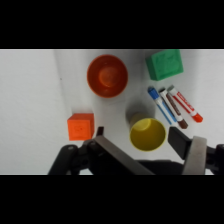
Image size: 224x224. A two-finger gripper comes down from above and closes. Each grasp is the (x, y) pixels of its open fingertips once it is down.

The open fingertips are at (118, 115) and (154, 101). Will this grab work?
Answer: No

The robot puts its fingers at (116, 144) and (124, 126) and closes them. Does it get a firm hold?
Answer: No

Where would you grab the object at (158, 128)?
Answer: [[127, 136], [160, 120]]

